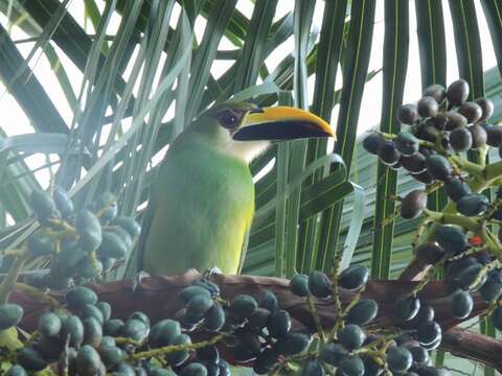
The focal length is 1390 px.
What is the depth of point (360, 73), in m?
1.497
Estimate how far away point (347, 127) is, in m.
1.489
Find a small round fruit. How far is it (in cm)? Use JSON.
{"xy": [451, 238], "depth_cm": 113.3}
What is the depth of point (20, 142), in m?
1.313
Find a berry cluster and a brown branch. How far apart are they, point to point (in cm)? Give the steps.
Berry cluster: at (77, 237), depth ≈ 106.6 cm
Brown branch: at (298, 308), depth ≈ 116.2 cm
Difference in the image plane ≈ 18.3 cm
Depth difference = 116.2 - 106.6 = 9.6 cm
Straight-line distance = √(difference in the image plane² + depth difference²) = √(18.3² + 9.6²) = 20.7 cm
